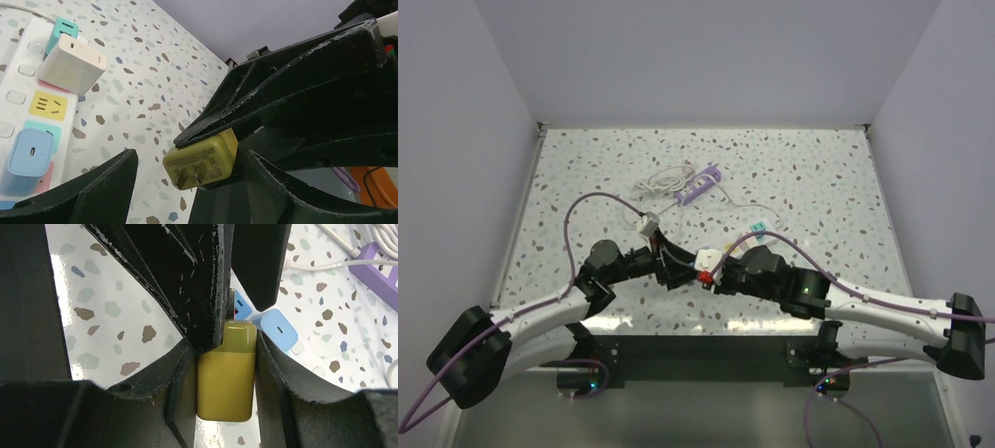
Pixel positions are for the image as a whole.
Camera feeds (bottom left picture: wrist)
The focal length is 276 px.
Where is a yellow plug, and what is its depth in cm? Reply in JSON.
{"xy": [225, 372], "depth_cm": 11.9}
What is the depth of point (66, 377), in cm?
26.6
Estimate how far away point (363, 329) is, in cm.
40.1
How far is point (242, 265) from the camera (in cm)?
16.9
